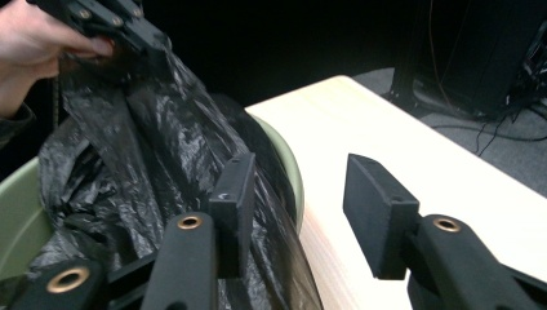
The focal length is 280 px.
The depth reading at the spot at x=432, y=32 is 139 cm.
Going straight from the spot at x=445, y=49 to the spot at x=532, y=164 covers 66 cm.
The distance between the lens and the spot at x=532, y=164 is 125 cm.
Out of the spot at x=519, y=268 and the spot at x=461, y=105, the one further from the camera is the spot at x=461, y=105.
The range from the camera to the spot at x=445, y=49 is 140 cm.
